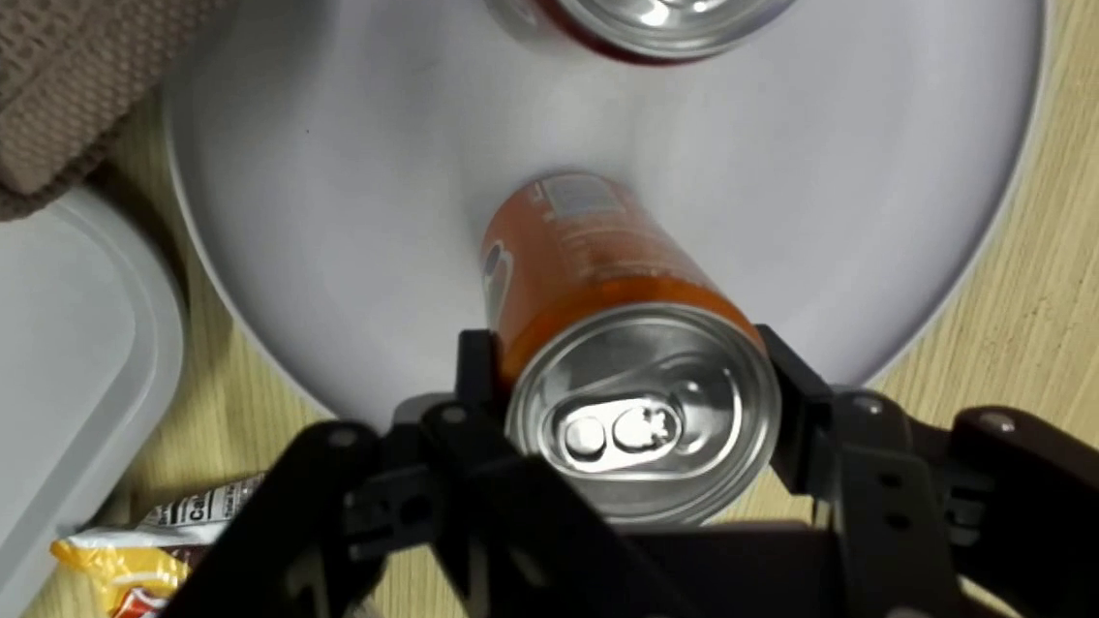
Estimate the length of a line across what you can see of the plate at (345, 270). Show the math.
True span ≈ 26.4 cm
Edge pixels: (175, 187), (1010, 187)
Apparent span = 1010 - 175 = 835 px
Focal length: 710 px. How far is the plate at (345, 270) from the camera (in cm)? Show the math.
Depth = focal length · true span / apparent span = 710 · 26.4 / 835 = 22.4 cm
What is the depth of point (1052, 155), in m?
0.243
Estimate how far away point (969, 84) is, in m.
0.224
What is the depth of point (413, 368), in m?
0.249
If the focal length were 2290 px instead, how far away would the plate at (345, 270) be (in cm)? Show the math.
Depth = focal length · true span / apparent span = 2290 · 26.4 / 835 = 72.4 cm
